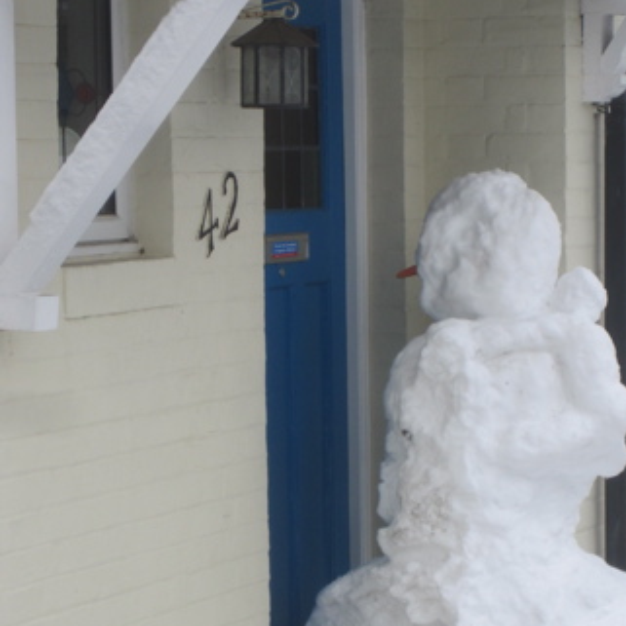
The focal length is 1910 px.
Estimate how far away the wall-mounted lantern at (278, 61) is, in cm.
609.8
